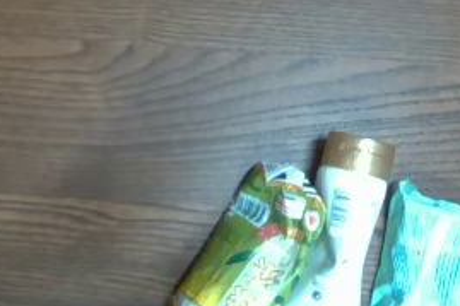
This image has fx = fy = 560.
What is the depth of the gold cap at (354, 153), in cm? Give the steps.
Actual span: about 4.6 cm
Opposite edges: (325, 147), (392, 162)
Span in pixels = sqrt((392 - 325)^2 + (162 - 147)^2) = 69 px
Distance = focal length * actual span / span in pixels = 560 * 4.6 / 69 = 37.3 cm
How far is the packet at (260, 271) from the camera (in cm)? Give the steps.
Actual span: about 6.5 cm
Opposite edges: (208, 239), (291, 290)
Span in pixels = sqrt((291 - 208)^2 + (290 - 239)^2) = 97 px
Distance = focal length * actual span / span in pixels = 560 * 6.5 / 97 = 37.5 cm
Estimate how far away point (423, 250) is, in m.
0.378
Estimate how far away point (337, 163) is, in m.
0.377
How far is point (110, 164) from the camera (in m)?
0.420
